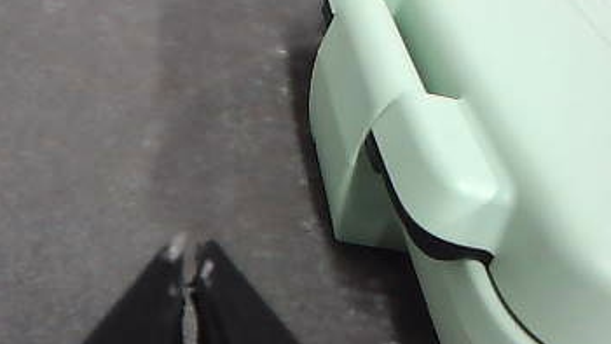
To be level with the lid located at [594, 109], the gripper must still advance 13 centimetres.
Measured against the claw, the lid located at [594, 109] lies right.
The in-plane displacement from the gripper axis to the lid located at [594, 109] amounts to 13 centimetres to the right and 3 centimetres down.
